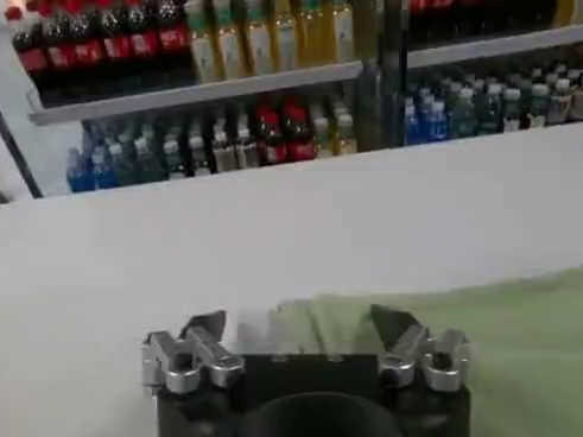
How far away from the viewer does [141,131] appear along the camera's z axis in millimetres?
1184

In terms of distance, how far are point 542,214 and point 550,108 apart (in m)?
1.074

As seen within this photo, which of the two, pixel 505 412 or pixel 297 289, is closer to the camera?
pixel 505 412

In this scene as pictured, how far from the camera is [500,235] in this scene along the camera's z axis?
11.22 inches

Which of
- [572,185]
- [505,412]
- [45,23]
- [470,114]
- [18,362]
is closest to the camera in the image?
[505,412]

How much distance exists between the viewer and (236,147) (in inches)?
44.63

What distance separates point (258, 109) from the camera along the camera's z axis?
3.959 ft

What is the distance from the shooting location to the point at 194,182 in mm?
399

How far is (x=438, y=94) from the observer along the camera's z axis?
4.000ft

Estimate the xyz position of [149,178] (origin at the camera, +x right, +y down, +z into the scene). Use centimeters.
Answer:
(-42.3, -11.8, 114.8)

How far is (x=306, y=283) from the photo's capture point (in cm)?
26.5

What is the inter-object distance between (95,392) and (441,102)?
1.194 metres

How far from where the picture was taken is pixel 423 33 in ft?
3.469

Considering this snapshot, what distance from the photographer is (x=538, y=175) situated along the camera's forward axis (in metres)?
0.343

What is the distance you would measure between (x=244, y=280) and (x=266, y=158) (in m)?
0.924

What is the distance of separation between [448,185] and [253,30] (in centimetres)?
82.5

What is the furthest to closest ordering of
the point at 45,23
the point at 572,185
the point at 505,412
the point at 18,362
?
the point at 45,23
the point at 572,185
the point at 18,362
the point at 505,412

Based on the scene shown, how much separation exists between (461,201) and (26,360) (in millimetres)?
332

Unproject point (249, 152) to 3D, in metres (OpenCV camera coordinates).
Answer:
(-0.121, -0.190, 1.130)

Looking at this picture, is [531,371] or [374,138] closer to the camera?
[531,371]

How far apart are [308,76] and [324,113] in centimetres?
19.0

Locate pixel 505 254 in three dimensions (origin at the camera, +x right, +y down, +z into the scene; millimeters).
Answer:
(144, 25, 269)

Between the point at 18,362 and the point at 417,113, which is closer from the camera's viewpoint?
the point at 18,362
